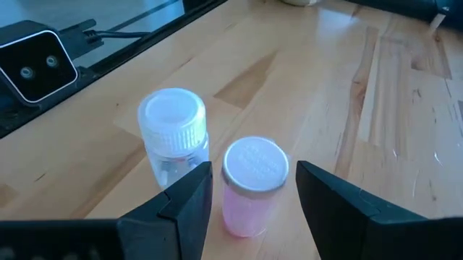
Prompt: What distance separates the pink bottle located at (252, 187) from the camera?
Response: 8.6 centimetres

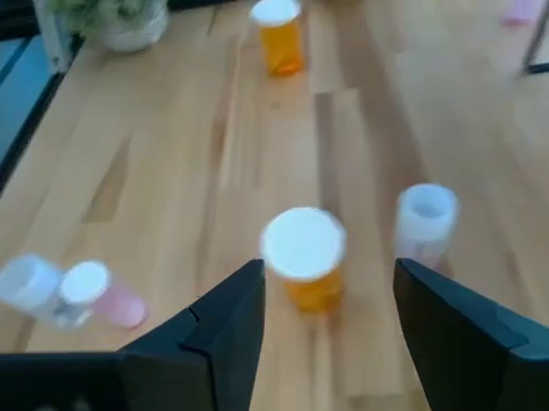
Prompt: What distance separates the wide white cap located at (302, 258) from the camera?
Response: 20.6 centimetres

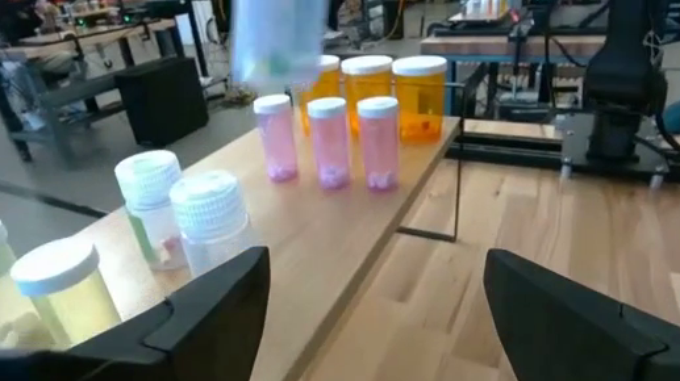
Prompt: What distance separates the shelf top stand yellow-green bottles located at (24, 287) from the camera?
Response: 14.2 centimetres

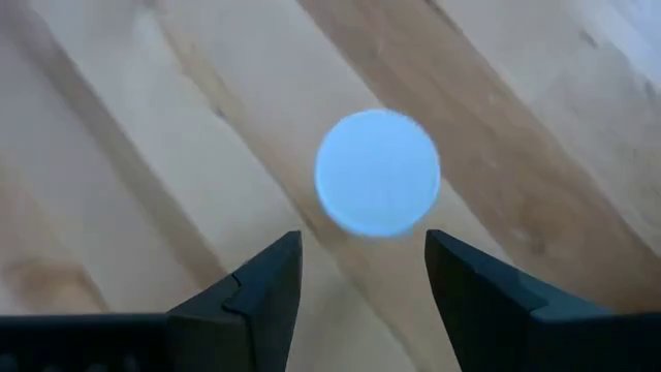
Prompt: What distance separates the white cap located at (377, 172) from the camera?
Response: 7.2 centimetres

